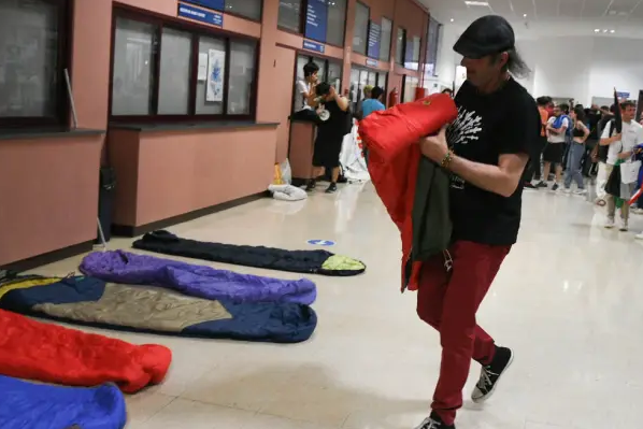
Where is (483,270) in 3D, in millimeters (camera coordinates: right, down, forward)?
(596, 206, 2484)

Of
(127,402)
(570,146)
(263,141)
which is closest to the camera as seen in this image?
(127,402)

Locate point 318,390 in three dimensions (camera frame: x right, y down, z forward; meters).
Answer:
(-0.01, 0.78, 3.08)

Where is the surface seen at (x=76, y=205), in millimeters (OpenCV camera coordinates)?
(-1722, -65, 5111)

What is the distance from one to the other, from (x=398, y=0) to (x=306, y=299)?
11.8m

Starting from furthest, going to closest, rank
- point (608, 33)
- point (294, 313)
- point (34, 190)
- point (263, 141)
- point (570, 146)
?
point (608, 33) > point (570, 146) > point (263, 141) > point (34, 190) > point (294, 313)

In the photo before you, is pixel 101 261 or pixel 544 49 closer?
pixel 101 261

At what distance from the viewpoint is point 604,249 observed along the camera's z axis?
21.7 feet

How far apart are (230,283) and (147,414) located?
1670 mm

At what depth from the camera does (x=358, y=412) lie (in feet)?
9.47

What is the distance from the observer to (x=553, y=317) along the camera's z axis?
435cm

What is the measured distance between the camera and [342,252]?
5.86 m

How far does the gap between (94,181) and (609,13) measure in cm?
1423

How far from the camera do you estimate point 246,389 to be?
3068 millimetres

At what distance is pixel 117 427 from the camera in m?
2.60

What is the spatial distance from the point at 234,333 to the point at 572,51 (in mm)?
20812

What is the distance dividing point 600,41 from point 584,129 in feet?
39.6

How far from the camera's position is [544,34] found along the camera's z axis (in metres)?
21.3

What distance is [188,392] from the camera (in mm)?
3018

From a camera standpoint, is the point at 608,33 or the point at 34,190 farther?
the point at 608,33

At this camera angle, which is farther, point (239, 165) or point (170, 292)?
point (239, 165)

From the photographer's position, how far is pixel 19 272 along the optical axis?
464cm

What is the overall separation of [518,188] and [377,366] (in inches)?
52.9
